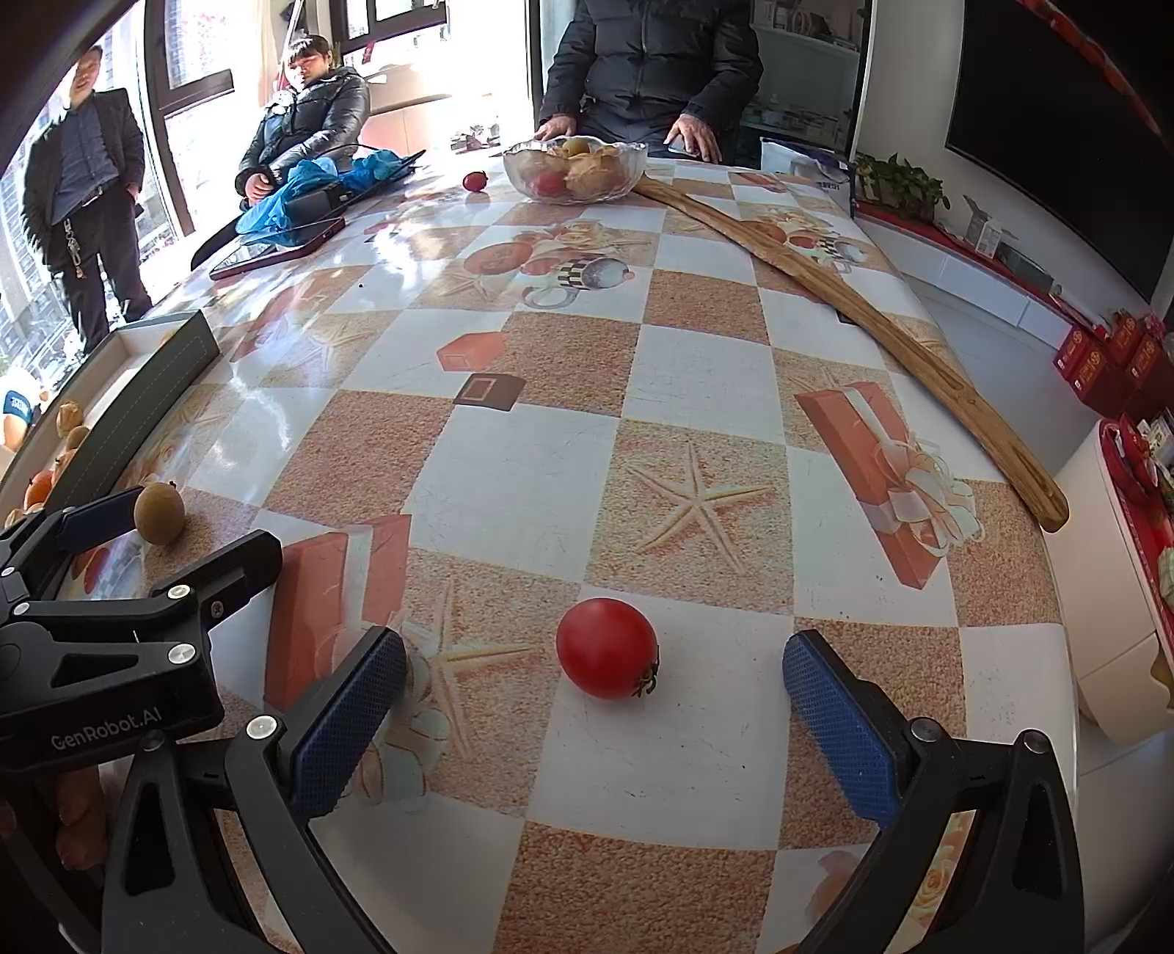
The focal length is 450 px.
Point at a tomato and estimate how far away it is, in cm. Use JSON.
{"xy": [607, 646], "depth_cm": 9.7}
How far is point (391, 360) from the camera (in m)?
0.187
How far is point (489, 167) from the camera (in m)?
0.426
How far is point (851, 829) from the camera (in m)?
0.079
